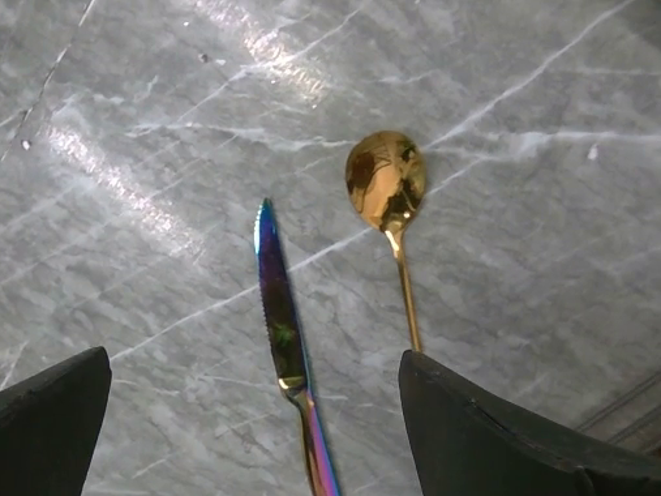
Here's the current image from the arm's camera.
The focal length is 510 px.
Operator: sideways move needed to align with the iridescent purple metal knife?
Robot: 1.8 cm to the right.
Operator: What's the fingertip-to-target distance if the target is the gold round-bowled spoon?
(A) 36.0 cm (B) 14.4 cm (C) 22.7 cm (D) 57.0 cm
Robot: B
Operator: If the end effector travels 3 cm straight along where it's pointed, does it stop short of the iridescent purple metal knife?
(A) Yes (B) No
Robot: A
